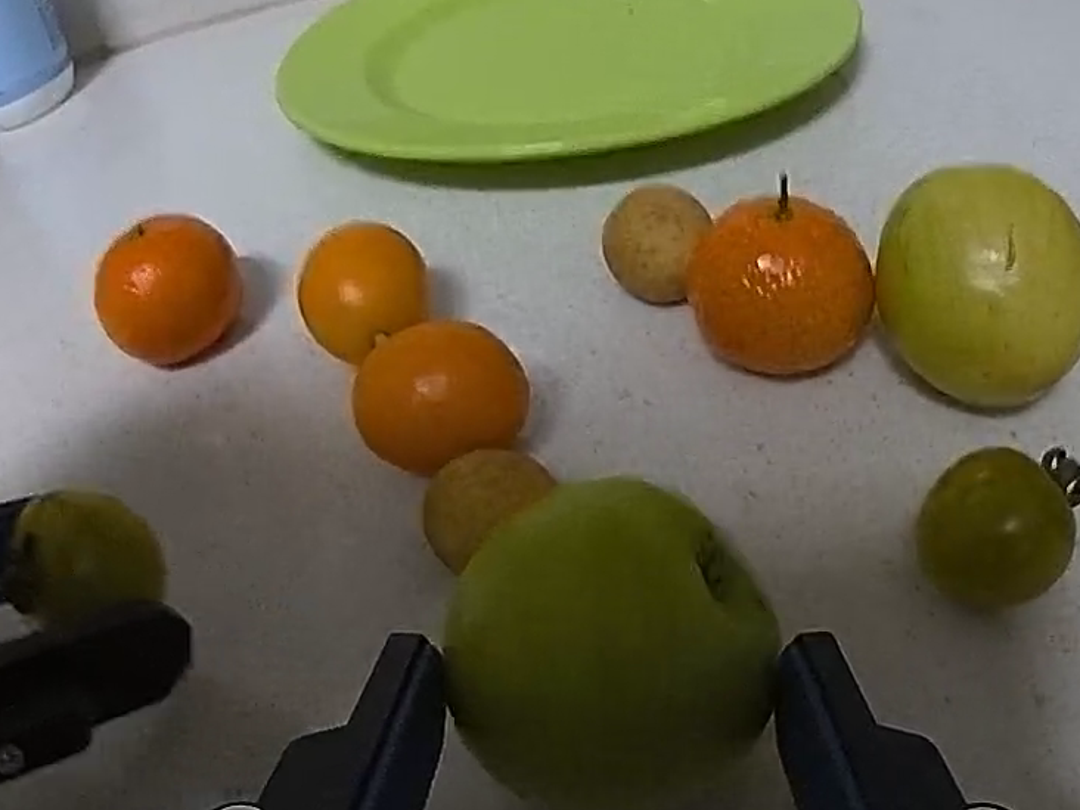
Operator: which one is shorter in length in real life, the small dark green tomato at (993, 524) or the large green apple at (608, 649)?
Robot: the small dark green tomato
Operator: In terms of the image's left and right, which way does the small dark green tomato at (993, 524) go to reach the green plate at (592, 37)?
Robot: left
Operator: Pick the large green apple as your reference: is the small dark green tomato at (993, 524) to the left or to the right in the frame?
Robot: right
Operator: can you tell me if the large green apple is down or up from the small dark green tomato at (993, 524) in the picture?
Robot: down
